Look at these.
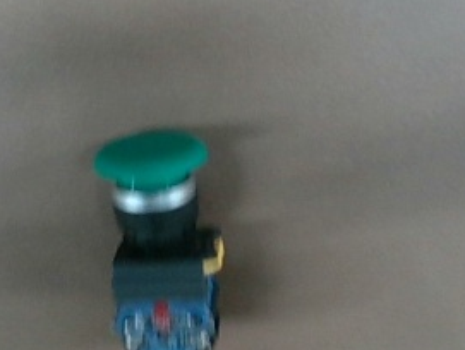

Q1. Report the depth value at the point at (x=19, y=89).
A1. roughly 24.9 centimeters

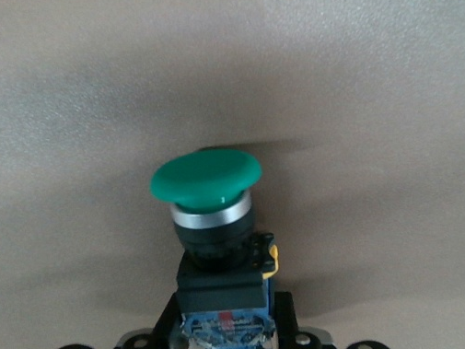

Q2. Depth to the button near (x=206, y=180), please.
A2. roughly 11.8 centimeters

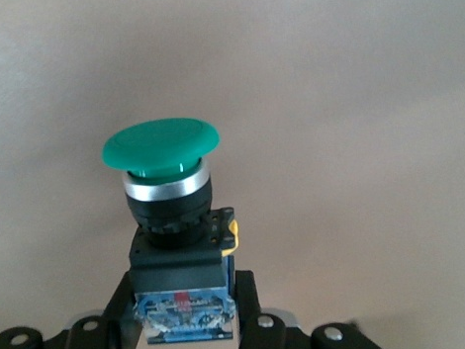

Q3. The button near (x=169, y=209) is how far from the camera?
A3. roughly 13.0 centimeters

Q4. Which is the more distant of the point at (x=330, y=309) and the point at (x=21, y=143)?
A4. the point at (x=330, y=309)

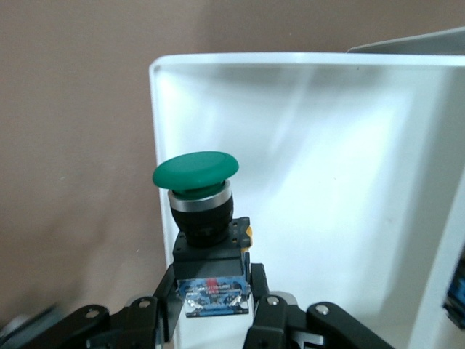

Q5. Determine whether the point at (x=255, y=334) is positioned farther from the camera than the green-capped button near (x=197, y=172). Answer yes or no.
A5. no

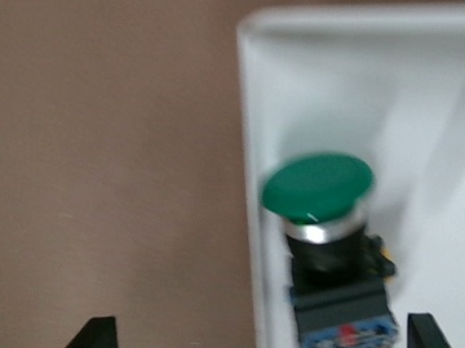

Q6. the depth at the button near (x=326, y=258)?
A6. roughly 19.3 centimeters

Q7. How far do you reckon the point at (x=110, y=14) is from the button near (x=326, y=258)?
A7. roughly 15.0 centimeters

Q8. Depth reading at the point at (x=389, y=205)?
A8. roughly 23.4 centimeters

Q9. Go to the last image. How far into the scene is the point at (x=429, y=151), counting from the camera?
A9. roughly 22.1 centimeters

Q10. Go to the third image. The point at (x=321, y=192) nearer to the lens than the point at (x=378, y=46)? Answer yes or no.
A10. no

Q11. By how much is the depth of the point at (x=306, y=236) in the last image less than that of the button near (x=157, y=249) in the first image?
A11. 4.6 centimeters

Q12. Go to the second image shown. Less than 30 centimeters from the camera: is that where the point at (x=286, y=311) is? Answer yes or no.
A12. yes

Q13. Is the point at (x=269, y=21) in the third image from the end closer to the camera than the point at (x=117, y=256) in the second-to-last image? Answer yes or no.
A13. yes

